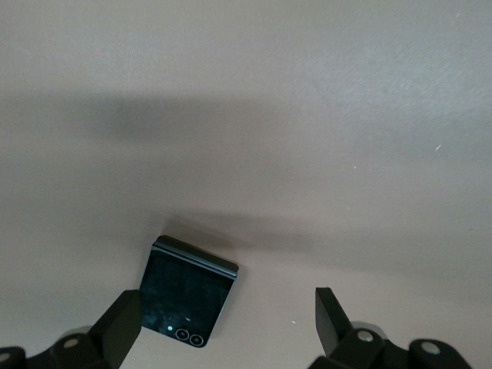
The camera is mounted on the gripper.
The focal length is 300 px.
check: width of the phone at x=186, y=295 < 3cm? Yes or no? No
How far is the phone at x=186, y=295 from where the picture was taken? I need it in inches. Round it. 10in
